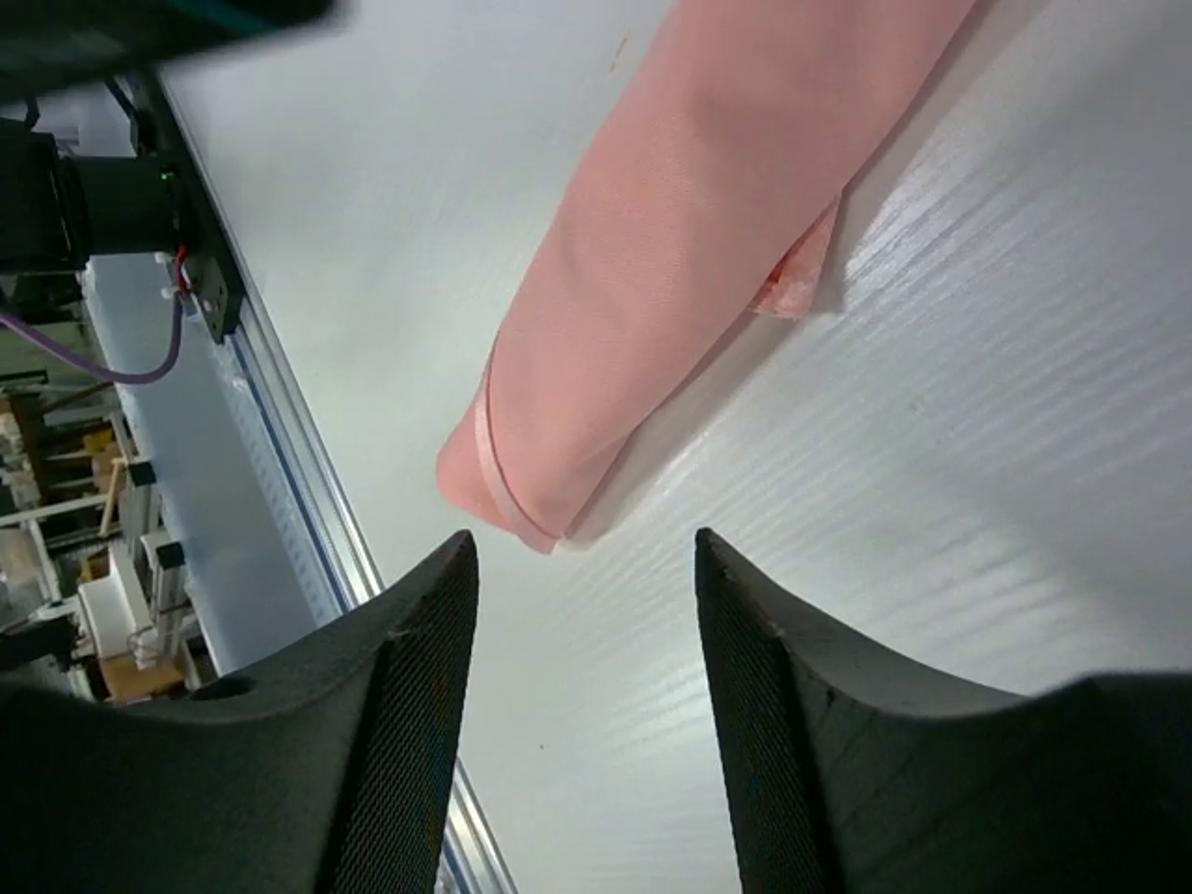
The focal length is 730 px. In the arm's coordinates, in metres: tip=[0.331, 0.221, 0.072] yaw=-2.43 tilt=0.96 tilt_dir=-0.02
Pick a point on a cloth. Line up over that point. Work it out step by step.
Cloth: pixel (755, 107)
Going straight down, the gripper lands at: (755, 482)
Gap right in the image ~ 0.015 m
Gap up in the image ~ 0.085 m
Image right, in the arm's axes = (cos(yaw), sin(yaw)) = (cos(-2.43), sin(-2.43)) = (-0.757, -0.653)
Image up, in the arm's axes = (-sin(yaw), cos(yaw)) = (0.653, -0.757)
Move = gap right * image right + gap up * image up = 0.015 * (-0.757, -0.653) + 0.085 * (0.653, -0.757) = (0.044, -0.074) m
Goal = tip + move = (0.331, 0.221) + (0.044, -0.074) = (0.375, 0.147) m
Distance to move = sqrt(0.044**2 + (-0.074)**2) = 0.086 m
Lined up before the move (within 0.02 m)? 0.086 >= 0.02, so no
